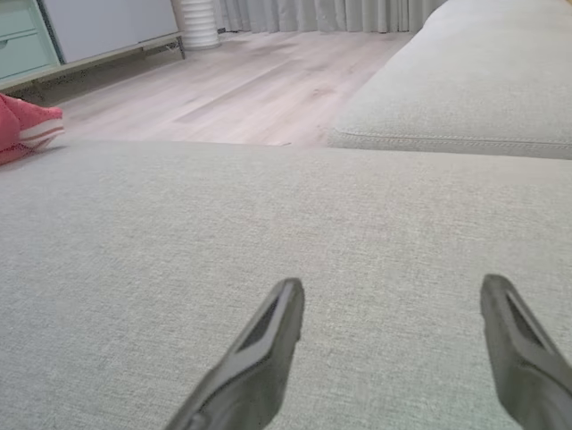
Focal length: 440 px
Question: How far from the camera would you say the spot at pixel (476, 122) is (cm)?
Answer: about 54.7 centimeters

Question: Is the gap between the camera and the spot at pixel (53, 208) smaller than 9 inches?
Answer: no

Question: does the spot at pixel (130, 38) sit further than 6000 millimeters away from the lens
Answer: no

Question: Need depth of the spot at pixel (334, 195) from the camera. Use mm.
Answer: about 331 millimeters

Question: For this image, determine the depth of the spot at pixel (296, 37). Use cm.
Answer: about 364.4 centimeters

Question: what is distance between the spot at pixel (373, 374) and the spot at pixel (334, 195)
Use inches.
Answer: about 6.7 inches

